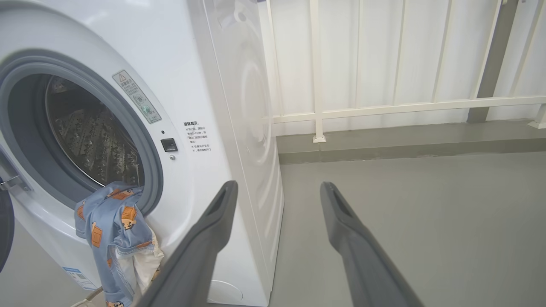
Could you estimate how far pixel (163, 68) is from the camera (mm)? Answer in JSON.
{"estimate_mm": 248}
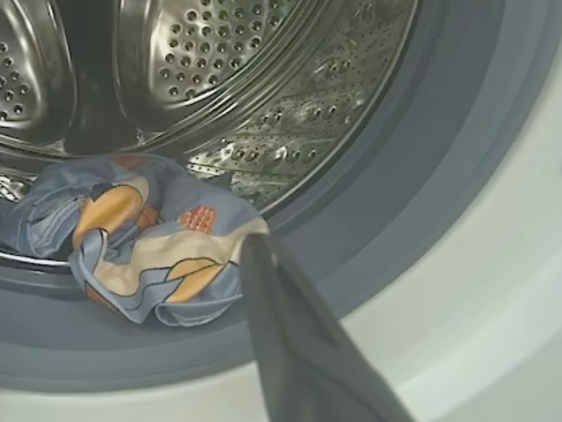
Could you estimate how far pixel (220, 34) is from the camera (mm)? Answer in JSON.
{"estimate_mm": 591}
